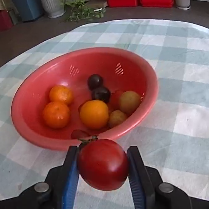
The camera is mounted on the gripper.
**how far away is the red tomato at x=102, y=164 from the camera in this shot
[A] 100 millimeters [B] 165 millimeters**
[A] 100 millimeters

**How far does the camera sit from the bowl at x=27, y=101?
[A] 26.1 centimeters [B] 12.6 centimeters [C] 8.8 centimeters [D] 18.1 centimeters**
[A] 26.1 centimeters

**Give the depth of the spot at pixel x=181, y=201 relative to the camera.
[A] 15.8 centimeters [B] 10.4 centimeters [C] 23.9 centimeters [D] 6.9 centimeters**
[D] 6.9 centimeters

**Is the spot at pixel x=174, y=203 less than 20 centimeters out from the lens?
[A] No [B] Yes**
[B] Yes

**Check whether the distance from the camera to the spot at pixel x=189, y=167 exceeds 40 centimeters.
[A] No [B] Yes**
[A] No

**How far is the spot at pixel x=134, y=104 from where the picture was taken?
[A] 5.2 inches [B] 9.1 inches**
[B] 9.1 inches

